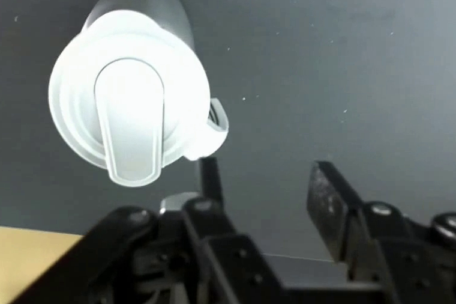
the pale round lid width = 3.4 inches.
